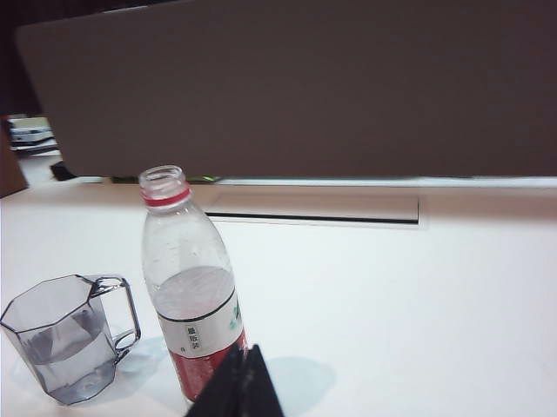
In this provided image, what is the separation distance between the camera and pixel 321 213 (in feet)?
2.19

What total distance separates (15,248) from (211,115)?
16.43 inches

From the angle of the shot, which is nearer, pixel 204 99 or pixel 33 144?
pixel 204 99

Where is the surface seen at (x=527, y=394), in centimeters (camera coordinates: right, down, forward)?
(20.5, 15.8, 33.2)

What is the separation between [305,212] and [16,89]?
0.97 m

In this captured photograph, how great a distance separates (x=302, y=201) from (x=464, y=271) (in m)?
0.31

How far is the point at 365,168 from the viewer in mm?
726

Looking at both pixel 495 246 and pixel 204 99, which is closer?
pixel 495 246

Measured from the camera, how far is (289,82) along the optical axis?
2.222 ft

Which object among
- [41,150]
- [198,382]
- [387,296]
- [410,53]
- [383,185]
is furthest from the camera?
[41,150]

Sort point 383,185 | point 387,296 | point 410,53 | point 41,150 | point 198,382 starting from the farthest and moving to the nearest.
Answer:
point 41,150 > point 383,185 > point 410,53 > point 387,296 > point 198,382

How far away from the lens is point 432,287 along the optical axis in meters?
0.47

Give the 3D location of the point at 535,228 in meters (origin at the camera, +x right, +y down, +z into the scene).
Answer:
(0.349, 0.029, 0.551)

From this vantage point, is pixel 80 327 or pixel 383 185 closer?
pixel 80 327

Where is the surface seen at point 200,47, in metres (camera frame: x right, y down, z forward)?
(-0.144, -0.278, 0.690)

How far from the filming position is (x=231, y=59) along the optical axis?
26.96 inches

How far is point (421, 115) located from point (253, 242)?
1.121 feet

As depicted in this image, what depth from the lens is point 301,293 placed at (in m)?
0.49

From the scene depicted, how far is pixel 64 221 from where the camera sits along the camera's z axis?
77.1cm

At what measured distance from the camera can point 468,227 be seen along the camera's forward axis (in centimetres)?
57.5

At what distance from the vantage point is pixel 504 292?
44.5 centimetres

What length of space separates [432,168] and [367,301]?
0.33 meters
